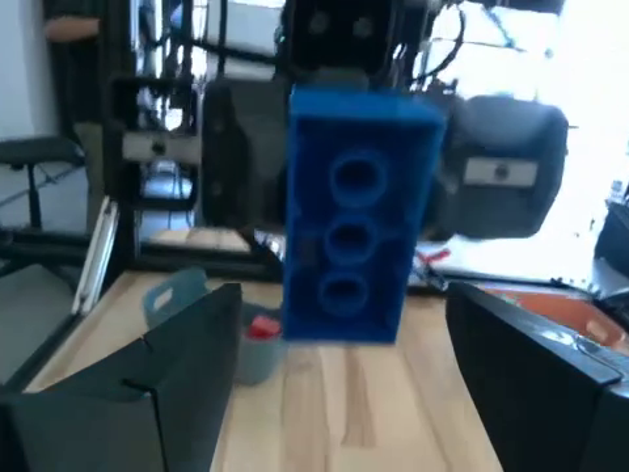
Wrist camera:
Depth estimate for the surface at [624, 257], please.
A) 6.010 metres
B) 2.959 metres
B
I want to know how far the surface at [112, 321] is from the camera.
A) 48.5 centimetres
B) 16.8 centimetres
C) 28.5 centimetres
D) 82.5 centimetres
A
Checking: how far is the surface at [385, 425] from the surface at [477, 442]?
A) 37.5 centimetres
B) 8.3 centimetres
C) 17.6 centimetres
B
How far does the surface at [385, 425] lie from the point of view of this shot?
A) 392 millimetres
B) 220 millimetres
A
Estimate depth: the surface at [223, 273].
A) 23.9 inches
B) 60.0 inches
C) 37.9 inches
A
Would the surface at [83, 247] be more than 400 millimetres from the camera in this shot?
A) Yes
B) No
A
